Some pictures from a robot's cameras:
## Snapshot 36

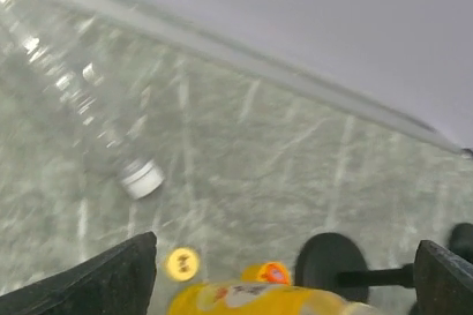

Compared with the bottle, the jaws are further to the right in the image.
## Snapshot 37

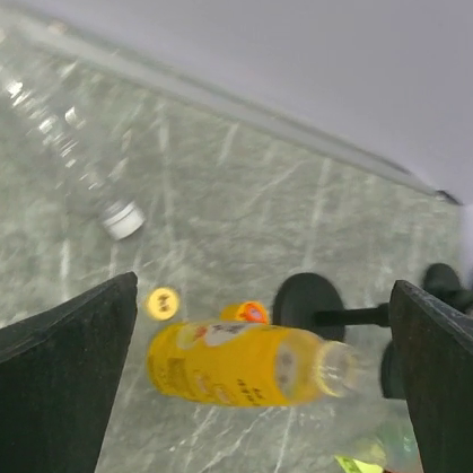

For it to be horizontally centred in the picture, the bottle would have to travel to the right.
